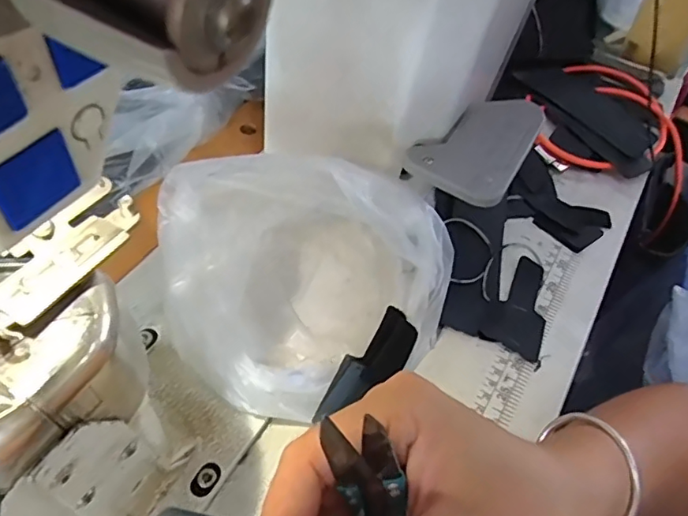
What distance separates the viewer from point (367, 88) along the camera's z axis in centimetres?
33.5

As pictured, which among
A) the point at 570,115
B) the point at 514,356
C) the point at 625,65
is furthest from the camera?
the point at 625,65

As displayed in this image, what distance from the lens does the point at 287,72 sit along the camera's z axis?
1.169ft

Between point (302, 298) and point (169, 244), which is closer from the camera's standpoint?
point (169, 244)

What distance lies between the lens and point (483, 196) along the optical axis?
0.336m

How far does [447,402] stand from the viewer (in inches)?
6.97

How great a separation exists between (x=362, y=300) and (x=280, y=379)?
0.097 meters

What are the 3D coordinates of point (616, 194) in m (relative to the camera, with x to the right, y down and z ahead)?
(0.240, -0.056, 0.453)

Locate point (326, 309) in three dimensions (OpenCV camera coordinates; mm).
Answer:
(-12, 37, 381)

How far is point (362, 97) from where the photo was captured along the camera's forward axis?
0.341m

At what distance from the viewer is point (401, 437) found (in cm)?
16.2

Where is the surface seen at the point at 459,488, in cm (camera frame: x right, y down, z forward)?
(3.5, 7.0, 15.9)

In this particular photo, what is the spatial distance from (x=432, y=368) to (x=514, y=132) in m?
0.173

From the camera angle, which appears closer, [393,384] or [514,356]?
[393,384]

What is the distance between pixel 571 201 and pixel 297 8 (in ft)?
0.921

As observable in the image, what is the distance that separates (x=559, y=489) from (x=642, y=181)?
0.362m

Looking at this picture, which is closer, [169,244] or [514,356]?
[169,244]

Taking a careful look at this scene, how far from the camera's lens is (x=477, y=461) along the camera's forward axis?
0.167m

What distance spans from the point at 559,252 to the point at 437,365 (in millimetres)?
147

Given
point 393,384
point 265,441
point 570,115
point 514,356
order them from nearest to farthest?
point 393,384
point 265,441
point 514,356
point 570,115

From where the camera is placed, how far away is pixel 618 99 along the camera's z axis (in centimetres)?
49.9

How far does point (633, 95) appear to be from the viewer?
0.509 m

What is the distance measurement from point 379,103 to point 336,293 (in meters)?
0.136
